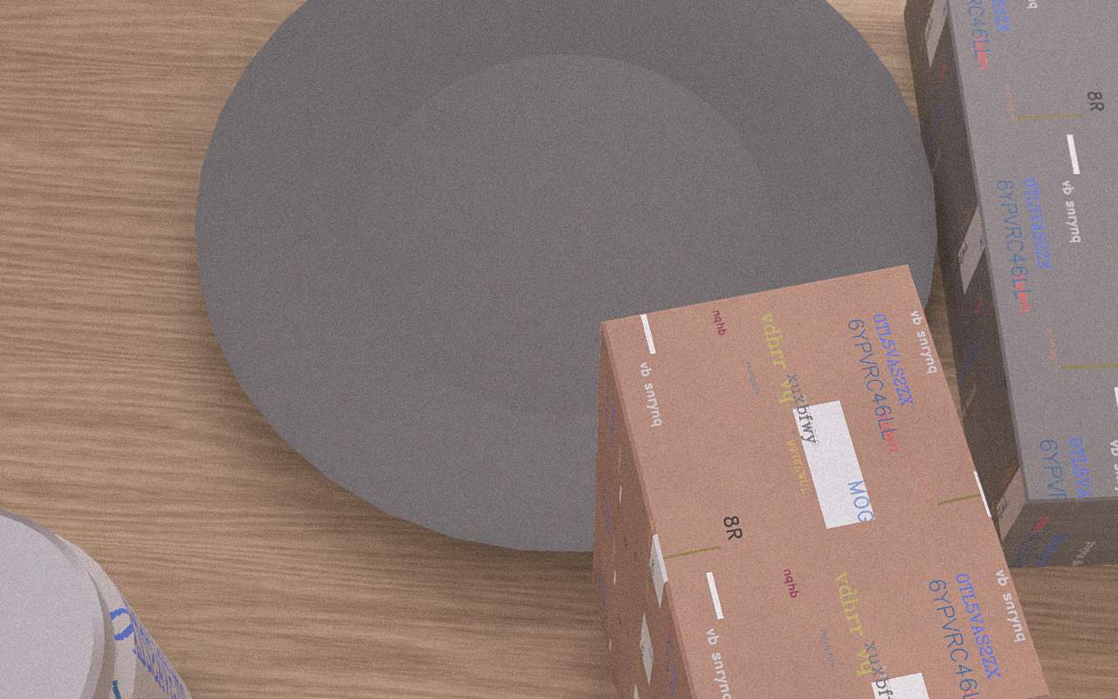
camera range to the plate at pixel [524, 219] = 57 cm
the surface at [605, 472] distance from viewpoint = 42 cm
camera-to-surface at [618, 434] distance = 38 cm
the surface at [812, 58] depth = 58 cm
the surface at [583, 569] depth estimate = 52 cm
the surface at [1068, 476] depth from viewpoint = 48 cm
